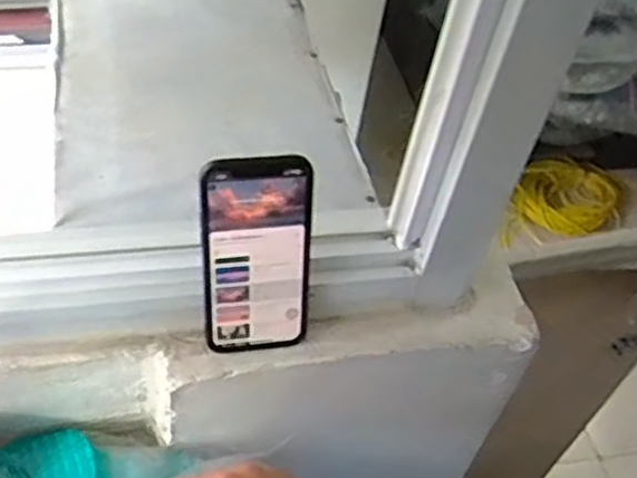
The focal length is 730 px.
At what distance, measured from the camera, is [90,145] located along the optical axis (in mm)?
766

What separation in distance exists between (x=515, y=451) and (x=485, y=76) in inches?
33.84

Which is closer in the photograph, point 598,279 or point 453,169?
point 453,169

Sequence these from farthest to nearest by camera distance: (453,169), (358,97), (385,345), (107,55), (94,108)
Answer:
(358,97), (107,55), (94,108), (385,345), (453,169)

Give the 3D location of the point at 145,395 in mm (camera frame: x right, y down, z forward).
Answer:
(-136, 123, 566)

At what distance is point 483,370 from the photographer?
0.591m

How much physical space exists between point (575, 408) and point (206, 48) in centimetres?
69.4

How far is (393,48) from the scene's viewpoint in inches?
50.72

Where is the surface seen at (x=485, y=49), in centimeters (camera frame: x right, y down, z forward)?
(9.3, -10.6, 42.3)

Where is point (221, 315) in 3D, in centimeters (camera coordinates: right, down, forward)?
(-6.9, 5.4, 51.3)

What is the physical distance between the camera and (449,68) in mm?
454

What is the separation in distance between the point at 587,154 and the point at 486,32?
164.5 centimetres

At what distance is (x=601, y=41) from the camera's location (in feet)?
5.845

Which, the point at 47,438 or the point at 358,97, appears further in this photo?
the point at 358,97

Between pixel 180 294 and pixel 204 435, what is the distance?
12.5cm

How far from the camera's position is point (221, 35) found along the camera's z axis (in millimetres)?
912

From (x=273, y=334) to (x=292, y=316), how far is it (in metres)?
0.020

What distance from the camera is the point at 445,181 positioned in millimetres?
495

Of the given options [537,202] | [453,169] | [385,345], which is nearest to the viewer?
[453,169]

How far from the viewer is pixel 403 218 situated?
544 mm

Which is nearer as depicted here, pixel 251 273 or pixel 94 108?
pixel 251 273

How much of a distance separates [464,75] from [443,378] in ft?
0.838

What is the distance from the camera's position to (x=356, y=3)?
123.1cm
